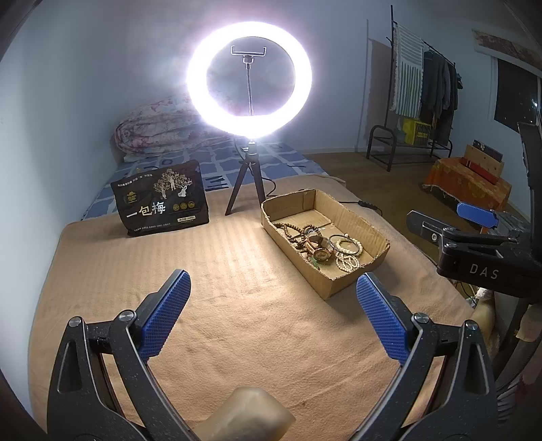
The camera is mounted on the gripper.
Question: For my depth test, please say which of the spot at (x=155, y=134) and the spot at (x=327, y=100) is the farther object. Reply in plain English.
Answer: The spot at (x=327, y=100), I'd say.

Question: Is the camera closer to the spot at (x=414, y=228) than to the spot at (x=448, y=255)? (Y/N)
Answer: N

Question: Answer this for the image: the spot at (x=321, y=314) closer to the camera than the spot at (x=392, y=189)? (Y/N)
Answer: Y

